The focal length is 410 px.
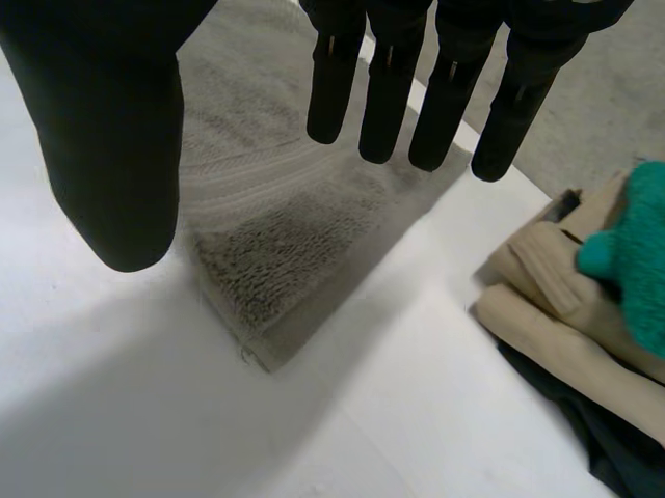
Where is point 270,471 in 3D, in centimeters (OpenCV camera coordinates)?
(-2.0, 7.7, 13.8)

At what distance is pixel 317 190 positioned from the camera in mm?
265

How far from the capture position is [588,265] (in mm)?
233

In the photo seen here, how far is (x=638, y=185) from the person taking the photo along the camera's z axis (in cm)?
28.7

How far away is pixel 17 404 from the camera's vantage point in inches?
4.52

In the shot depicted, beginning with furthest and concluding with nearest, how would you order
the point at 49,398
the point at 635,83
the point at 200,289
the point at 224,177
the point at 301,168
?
the point at 635,83 > the point at 301,168 > the point at 224,177 > the point at 200,289 > the point at 49,398

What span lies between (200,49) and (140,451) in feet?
0.92

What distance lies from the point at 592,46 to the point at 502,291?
44.3 cm

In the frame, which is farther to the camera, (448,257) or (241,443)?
(448,257)

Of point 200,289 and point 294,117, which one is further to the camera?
point 294,117

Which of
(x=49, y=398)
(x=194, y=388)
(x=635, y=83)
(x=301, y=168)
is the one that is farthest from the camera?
(x=635, y=83)

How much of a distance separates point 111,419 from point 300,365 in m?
0.07

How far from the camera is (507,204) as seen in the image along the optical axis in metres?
0.45

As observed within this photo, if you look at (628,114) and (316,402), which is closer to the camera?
(316,402)

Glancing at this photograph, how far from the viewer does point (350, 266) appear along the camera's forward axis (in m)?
0.23

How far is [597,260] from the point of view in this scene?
23.1cm

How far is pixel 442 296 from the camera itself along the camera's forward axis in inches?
10.37

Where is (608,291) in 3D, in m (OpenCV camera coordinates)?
(0.158, 0.026, 0.229)

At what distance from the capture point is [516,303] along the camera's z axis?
0.811 feet

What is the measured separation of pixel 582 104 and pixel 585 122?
0.03 m

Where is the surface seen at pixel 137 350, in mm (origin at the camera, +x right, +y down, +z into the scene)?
(-67, 37, 142)

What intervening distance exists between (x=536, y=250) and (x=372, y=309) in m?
0.11

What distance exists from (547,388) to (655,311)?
83 millimetres
